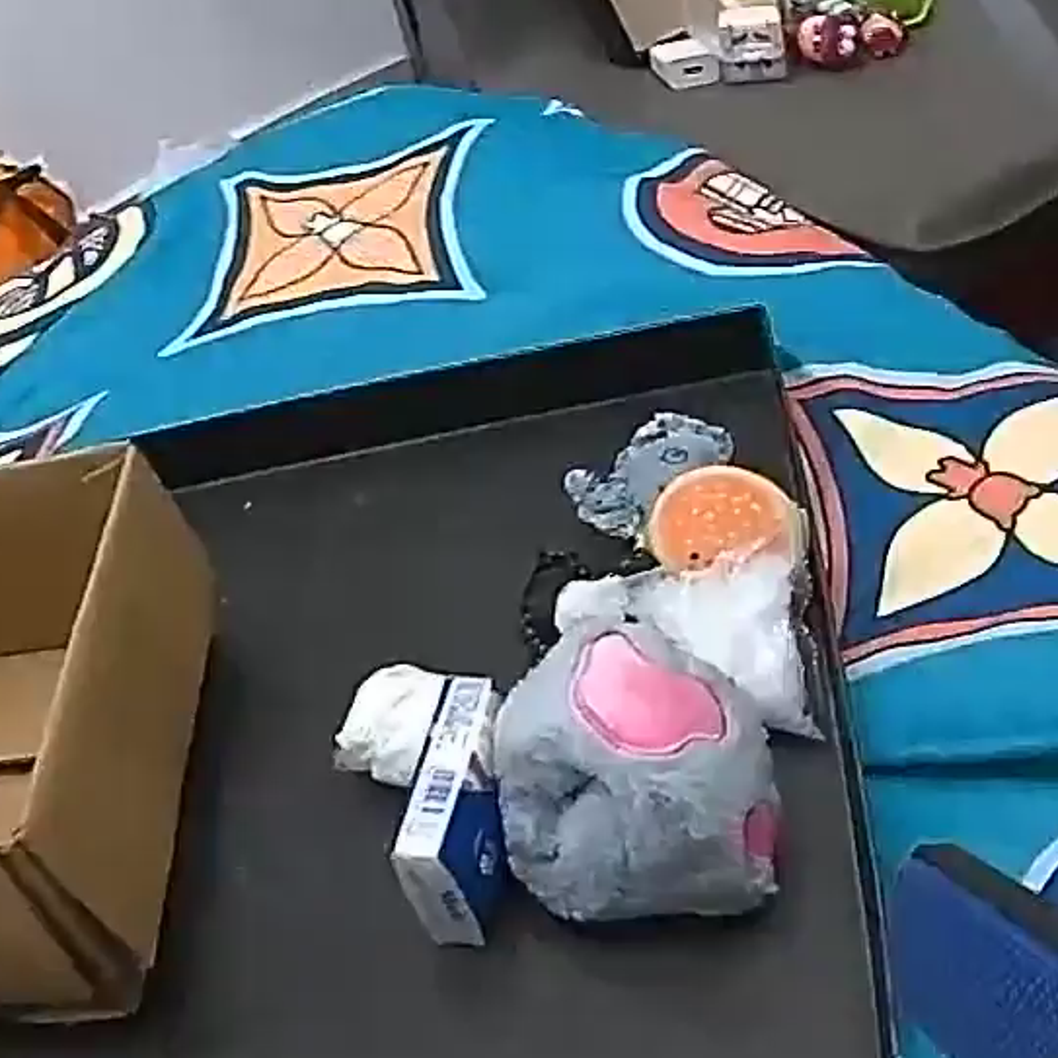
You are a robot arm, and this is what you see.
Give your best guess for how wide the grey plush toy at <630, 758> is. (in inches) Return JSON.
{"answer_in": 3.0}

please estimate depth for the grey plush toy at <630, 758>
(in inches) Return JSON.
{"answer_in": 15.1}

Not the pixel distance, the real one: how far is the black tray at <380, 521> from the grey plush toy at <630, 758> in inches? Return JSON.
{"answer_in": 9.0}

